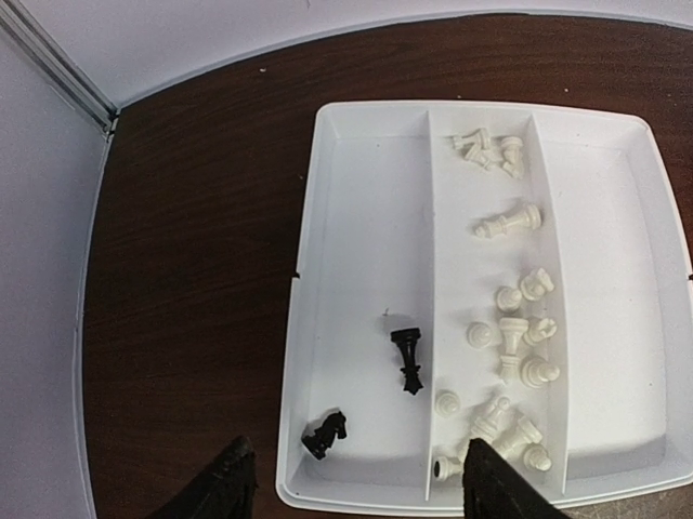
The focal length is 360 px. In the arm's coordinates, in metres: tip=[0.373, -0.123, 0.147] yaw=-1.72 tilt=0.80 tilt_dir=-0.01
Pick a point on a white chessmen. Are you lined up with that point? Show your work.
White chessmen: pixel (537, 372)
Spot straight below the gripper: (388, 427)
Offset right in the picture ≈ 0.095 m
Offset up in the picture ≈ 0.029 m
Picture right, in the arm's axes = (cos(yaw), sin(yaw)) = (cos(-1.72), sin(-1.72)) = (-0.149, -0.989)
Picture up, in the arm's axes = (-sin(yaw), cos(yaw)) = (0.989, -0.149)
Move = offset right × picture right + offset up × picture up = 0.095 × (-0.149, -0.989) + 0.029 × (0.989, -0.149) = (0.015, -0.098) m
Target = tip + move = (0.373, -0.123) + (0.015, -0.098) = (0.388, -0.221) m
Length of the move = √(0.015² + (-0.098)²) = 0.099 m
Lined up (within 0.02 m)? 0.099 ≥ 0.02, so no
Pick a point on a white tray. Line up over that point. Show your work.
White tray: pixel (391, 254)
Spot straight below the gripper: (388, 427)
Offset right in the picture ≈ 0.004 m
Offset up in the picture ≈ 0.115 m
Picture right, in the arm's axes = (cos(yaw), sin(yaw)) = (cos(-1.72), sin(-1.72)) = (-0.149, -0.989)
Picture up, in the arm's axes = (-sin(yaw), cos(yaw)) = (0.989, -0.149)
Move = offset right × picture right + offset up × picture up = 0.004 × (-0.149, -0.989) + 0.115 × (0.989, -0.149) = (0.113, -0.021) m
Target = tip + move = (0.373, -0.123) + (0.113, -0.021) = (0.486, -0.144) m
Length of the move = √(0.113² + (-0.021)²) = 0.115 m
Lined up before the move (within 0.02 m)? 0.115 ≥ 0.02, so no
